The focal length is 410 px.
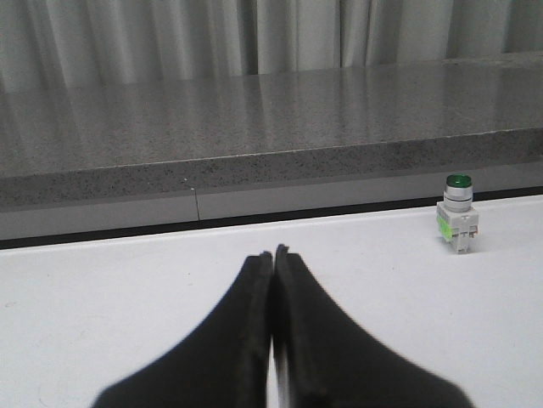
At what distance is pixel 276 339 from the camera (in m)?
0.105

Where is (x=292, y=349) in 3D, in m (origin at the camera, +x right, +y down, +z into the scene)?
(0.004, 0.031, 0.078)

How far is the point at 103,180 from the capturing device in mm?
504

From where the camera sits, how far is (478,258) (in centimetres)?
44.2

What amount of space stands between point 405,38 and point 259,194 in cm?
83.6

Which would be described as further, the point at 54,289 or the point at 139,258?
the point at 139,258

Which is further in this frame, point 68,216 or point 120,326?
point 68,216

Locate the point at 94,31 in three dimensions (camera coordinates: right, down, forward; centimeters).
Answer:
(-45.8, -39.4, 108.2)

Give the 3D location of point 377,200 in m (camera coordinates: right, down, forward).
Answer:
(0.142, 0.020, 0.558)

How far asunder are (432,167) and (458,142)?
0.042 meters

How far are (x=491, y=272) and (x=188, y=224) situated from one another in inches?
14.10

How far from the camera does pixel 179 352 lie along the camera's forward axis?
71 millimetres

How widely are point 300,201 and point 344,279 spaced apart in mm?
149

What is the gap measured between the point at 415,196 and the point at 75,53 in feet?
3.075

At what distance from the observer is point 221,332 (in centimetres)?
7.8

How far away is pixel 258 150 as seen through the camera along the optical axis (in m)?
0.520

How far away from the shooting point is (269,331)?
0.099m

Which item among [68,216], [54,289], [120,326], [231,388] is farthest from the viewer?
[68,216]

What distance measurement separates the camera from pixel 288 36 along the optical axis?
1.104 meters

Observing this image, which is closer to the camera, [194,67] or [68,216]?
[68,216]

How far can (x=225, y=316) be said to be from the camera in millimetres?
86

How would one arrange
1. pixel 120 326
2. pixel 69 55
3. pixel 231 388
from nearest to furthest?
pixel 231 388 → pixel 120 326 → pixel 69 55

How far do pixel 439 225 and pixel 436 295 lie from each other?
9.9 centimetres
